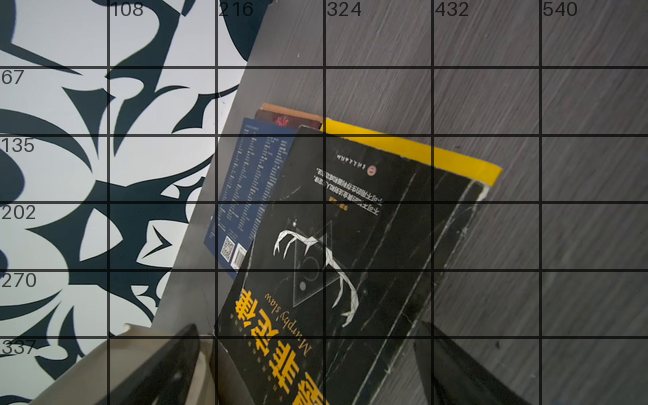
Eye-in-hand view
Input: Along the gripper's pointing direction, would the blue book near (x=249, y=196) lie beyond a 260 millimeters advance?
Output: no
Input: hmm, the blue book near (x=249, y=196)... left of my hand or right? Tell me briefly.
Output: For the blue book near (x=249, y=196), it's left.
